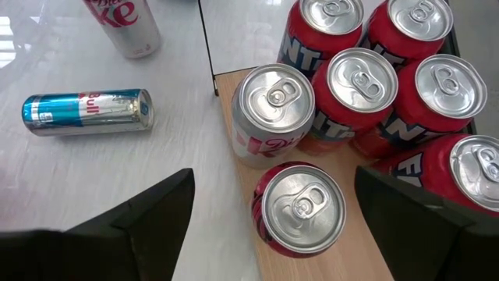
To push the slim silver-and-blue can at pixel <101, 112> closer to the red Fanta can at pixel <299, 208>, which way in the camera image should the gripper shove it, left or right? right
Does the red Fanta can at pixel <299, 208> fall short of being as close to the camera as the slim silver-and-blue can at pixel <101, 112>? no
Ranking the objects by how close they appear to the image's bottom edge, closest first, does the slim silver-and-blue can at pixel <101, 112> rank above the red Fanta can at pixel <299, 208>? no
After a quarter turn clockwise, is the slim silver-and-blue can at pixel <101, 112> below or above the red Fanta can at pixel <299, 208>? above
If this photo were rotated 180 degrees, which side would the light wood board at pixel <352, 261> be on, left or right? left
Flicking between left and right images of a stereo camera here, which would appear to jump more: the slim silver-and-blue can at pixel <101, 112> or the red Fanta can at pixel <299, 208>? the red Fanta can
